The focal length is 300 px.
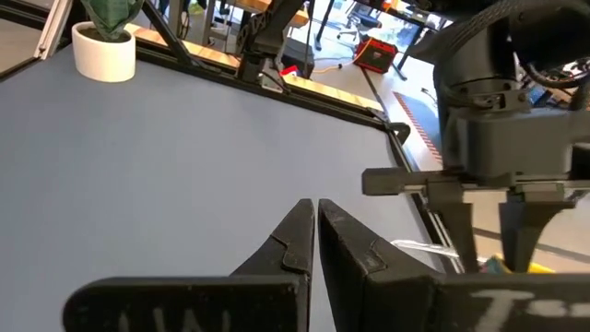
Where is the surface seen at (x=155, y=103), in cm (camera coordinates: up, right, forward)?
(11.1, -25.2, 54.7)

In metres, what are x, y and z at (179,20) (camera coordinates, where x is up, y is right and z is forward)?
(0.758, -0.601, 1.576)

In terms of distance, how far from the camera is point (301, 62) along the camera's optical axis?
220.2 cm

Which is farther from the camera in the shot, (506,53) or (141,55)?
(141,55)

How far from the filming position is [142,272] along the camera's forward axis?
311 millimetres

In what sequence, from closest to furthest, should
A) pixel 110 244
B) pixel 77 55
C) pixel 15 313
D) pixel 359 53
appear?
pixel 15 313 < pixel 110 244 < pixel 77 55 < pixel 359 53

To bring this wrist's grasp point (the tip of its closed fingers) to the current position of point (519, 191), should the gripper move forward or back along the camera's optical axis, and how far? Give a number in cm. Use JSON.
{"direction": "forward", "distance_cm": 9.9}

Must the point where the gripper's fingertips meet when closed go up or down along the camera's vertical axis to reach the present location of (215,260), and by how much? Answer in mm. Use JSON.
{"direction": "down", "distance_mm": 92}

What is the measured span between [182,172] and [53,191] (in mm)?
151

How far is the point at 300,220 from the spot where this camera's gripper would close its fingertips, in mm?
25

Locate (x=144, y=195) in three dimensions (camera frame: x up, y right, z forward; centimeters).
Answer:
(-4.0, -19.1, 38.5)

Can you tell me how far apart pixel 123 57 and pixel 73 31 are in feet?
0.273

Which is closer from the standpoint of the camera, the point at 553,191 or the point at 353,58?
the point at 553,191

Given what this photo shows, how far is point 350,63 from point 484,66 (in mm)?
3919

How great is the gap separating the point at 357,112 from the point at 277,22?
314 mm

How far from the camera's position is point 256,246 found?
1.252 ft

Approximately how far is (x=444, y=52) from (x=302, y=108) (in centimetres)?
50.3

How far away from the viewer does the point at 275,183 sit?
0.487m

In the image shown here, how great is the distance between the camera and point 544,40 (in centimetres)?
18.8

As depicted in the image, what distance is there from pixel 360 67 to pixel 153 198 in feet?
12.972

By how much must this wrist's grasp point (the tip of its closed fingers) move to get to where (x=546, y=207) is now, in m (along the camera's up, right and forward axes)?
(-0.011, 0.161, 0.094)

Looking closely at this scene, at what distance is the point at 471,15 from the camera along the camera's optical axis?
23.6cm

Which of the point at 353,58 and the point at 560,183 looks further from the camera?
the point at 353,58

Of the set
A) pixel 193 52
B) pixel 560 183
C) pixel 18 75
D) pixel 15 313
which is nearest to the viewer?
pixel 560 183

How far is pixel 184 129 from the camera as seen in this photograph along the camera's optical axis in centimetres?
51.6

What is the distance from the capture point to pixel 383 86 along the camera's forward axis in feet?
12.421

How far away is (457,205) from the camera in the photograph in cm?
21.6
